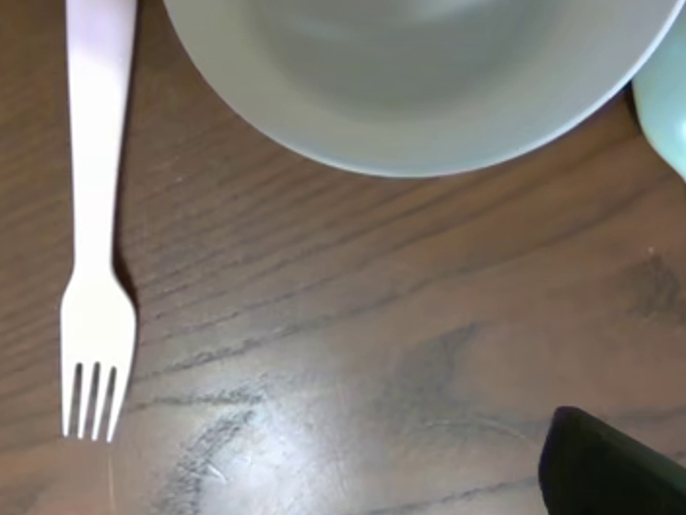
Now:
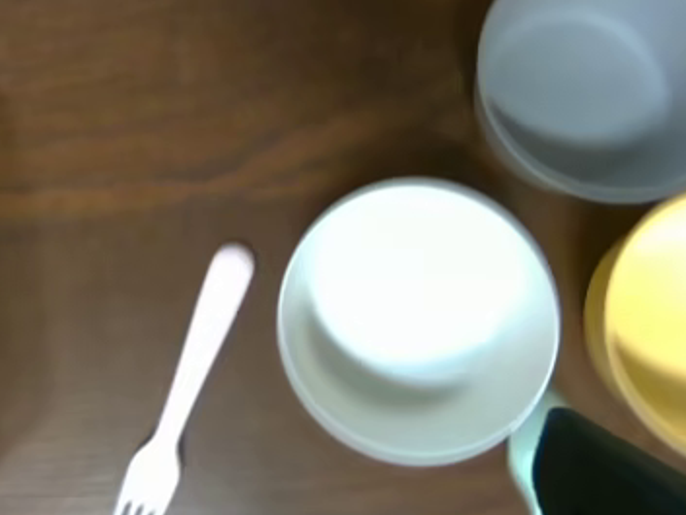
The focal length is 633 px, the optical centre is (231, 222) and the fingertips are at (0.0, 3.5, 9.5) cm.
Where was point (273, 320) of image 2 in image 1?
[172, 29]
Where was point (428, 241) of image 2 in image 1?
out of view
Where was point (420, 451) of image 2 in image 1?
[490, 159]
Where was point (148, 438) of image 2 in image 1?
[70, 270]
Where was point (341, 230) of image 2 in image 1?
out of view
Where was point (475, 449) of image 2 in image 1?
[580, 114]
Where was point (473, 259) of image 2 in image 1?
out of view
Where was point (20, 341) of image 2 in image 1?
out of view
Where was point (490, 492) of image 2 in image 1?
[622, 188]
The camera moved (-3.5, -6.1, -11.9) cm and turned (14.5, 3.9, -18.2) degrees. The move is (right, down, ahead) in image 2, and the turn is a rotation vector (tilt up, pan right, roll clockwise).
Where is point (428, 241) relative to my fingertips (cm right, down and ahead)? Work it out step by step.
In image 1: out of view, so can't triangulate
Depth ≈ 31.1 cm
Right of the camera = (x - centre x) · depth / focal length = (428 - 231) · 31.1 / 633 = 9.7 cm
Down from the camera = (y - centre y) · depth / focal length = (241 - 222) · 31.1 / 633 = 0.9 cm
From the fingertips = (right, down, depth) - fingertips = (9.7, 0.9, 31.1) - (0.0, 3.5, 9.5) = (9.7, -2.6, 21.6) cm
Would the fingertips close on that exact spot? no
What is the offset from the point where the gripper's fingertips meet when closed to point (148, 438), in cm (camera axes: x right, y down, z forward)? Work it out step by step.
In image 1: (70, 270)
Lens distortion: small
Corrected for the turn = (70, 270) rotated by (-14.5, -3.9, 18.2) degrees = (-18, 373)
Disparity in x = -18 - 148 = -166 px
Pixels from centre = -18 - 231 = -249 px
Depth = (focal length · move right - pixels from centre · move ahead) / disparity = (633 · (-3.5) - (-249) · (-11.9)) / (-166) = (-2215.5 - 2963.1) / (-166) = -5178.6 / (-166) = 31.2 cm
Right of the camera = (x - centre x) · depth / focal length = (148 - 231) · 31.2 / 633 = -4.1 cm
Down from the camera = (y - centre y) · depth / focal length = (438 - 222) · 31.2 / 633 = 10.6 cm
From the fingertips = (right, down, depth) - fingertips = (-4.1, 10.6, 31.2) - (0.0, 3.5, 9.5) = (-4.1, 7.1, 21.7) cm
Would the fingertips close on that exact spot? no
